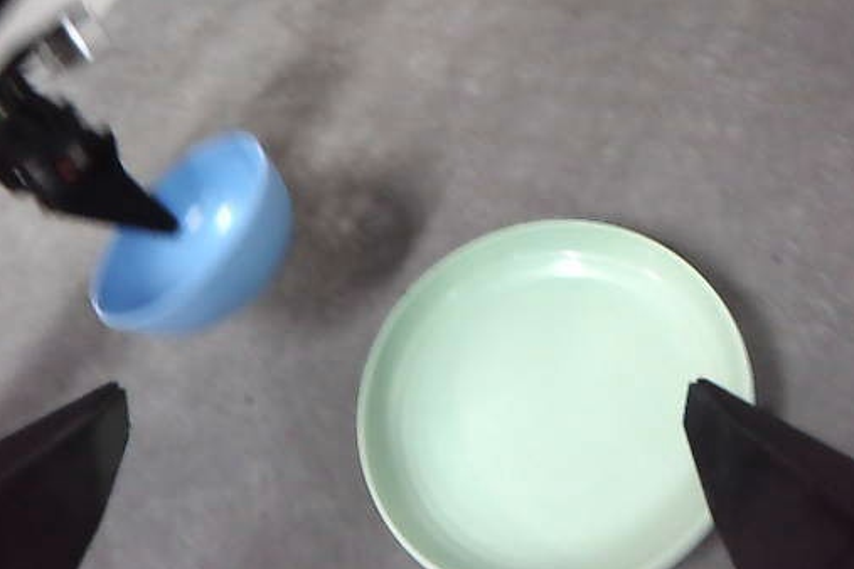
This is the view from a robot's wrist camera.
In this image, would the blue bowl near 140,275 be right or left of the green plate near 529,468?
Left.

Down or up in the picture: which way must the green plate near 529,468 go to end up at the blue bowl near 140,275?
Up.

